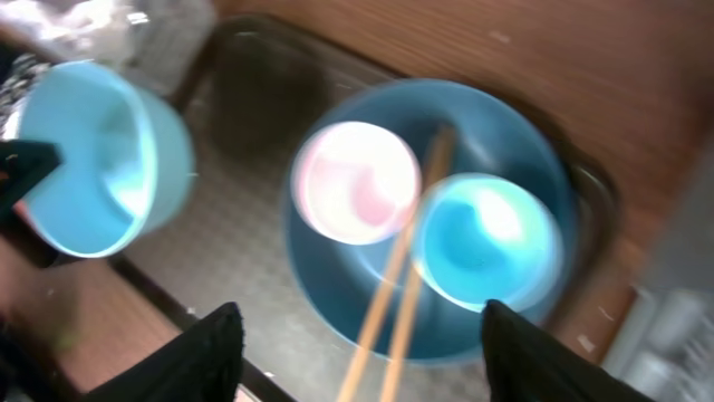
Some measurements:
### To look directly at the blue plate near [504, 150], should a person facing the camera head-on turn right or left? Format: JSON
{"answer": "left"}

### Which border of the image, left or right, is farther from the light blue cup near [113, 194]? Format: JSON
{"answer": "right"}

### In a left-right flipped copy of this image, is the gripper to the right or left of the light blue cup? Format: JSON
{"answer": "left"}

